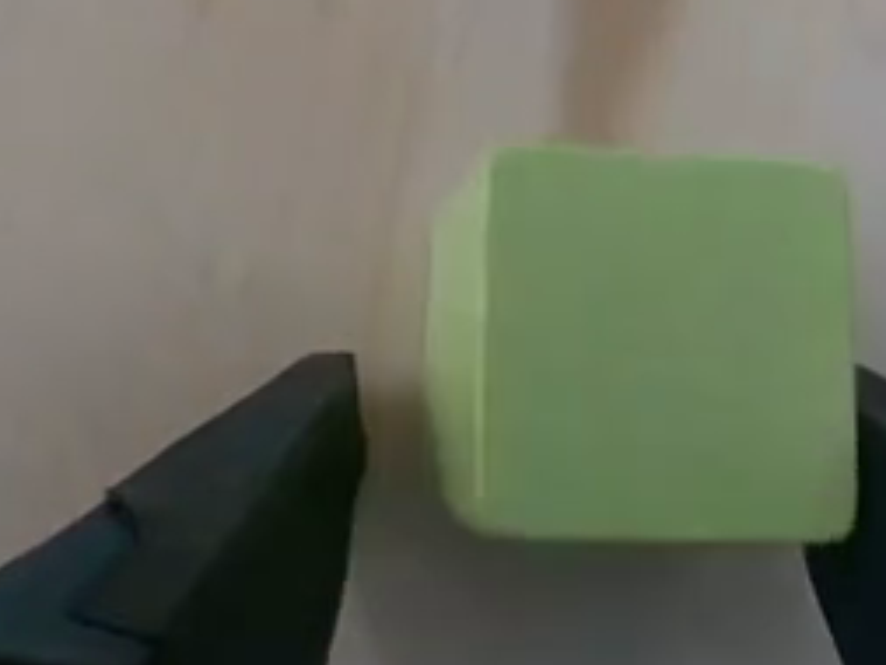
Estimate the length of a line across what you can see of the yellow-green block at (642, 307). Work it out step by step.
Physical size ≈ 2.9 cm
Opposite edges: (639, 542), (644, 157)
Size in the image = √((644 − 639)² + (542 − 157)²) = 385 px
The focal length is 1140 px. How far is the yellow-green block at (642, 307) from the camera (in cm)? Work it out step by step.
Depth = focal length × physical size / size in the image = 1140 × 2.9 / 385 = 8.6 cm
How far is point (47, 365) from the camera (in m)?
0.108
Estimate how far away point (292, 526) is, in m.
0.080
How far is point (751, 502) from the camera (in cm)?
8.4
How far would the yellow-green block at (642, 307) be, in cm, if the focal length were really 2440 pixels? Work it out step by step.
Depth = focal length × physical size / size in the image = 2440 × 2.9 / 385 = 18.4 cm
